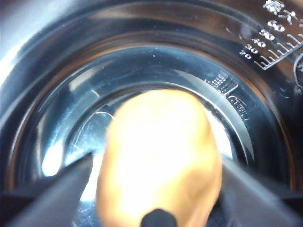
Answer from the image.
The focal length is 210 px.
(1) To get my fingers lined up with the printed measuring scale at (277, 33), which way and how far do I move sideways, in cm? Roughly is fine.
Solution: right by 6
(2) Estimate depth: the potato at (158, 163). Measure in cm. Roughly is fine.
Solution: 9
